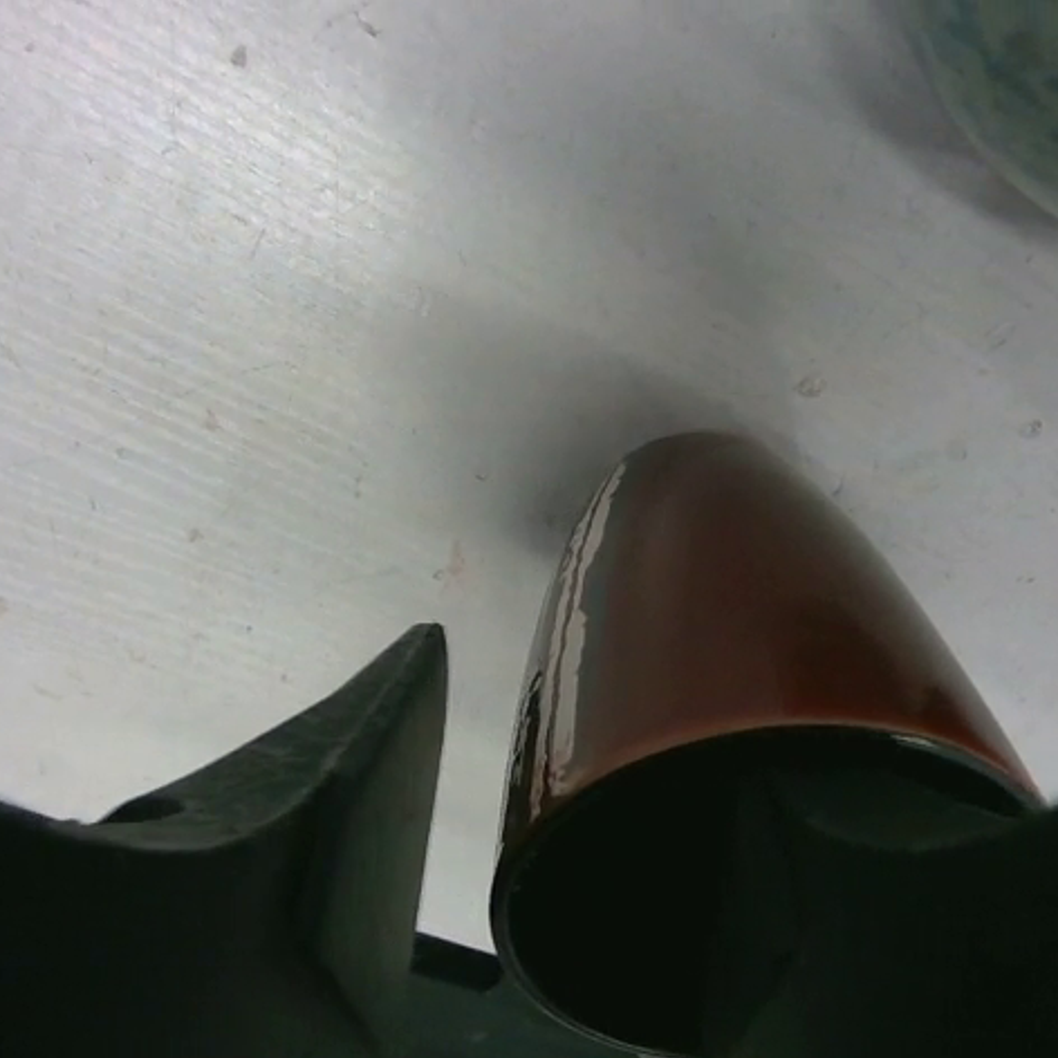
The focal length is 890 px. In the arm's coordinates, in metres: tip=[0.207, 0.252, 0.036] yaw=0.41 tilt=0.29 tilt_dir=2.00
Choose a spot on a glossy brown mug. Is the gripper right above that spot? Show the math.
Glossy brown mug: at (756, 626)
Spot straight below the gripper: (551, 643)
Offset right in the image ~ 0.025 m
Offset up in the image ~ 0.034 m
Image right, in the arm's axes = (cos(yaw), sin(yaw)) = (cos(0.41), sin(0.41)) = (0.917, 0.399)
Image up, in the arm's axes = (-sin(yaw), cos(yaw)) = (-0.399, 0.917)
Move = offset right * image right + offset up * image up = 0.025 * (0.917, 0.399) + 0.034 * (-0.399, 0.917) = (0.009, 0.041) m
Goal = tip + move = (0.207, 0.252) + (0.009, 0.041) = (0.216, 0.293) m
Length of the move = sqrt(0.009**2 + 0.041**2) = 0.042 m
Lined up (within 0.02 m)? 0.042 >= 0.02, so no
